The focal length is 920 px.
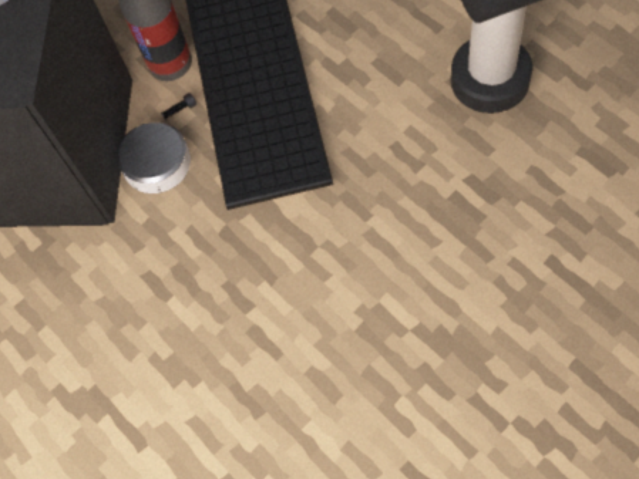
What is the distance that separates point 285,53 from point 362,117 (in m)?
0.13

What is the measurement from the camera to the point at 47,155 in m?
0.95

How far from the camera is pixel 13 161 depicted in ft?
3.17

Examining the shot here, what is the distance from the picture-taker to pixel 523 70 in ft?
3.61

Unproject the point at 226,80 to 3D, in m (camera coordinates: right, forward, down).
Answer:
(-0.116, 1.157, -0.199)

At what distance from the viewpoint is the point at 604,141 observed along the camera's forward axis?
42.96 inches

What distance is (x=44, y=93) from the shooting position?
89.9cm

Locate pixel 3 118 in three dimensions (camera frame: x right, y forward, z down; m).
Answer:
(-0.306, 0.888, -0.117)

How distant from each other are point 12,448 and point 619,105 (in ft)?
2.63

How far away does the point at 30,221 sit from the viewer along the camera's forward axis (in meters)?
1.10

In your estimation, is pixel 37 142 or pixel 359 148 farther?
pixel 359 148

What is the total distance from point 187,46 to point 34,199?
0.28m

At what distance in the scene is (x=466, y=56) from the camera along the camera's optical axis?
111.7 centimetres

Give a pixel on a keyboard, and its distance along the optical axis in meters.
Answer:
[254,83], 1.155 meters

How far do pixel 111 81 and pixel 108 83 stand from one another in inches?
0.45

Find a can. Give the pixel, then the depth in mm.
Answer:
(154, 157), 1100 mm

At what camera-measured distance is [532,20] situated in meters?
1.17

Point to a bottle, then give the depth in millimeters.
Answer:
(152, 20), 1076 millimeters

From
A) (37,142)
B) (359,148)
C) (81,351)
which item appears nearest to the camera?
(37,142)
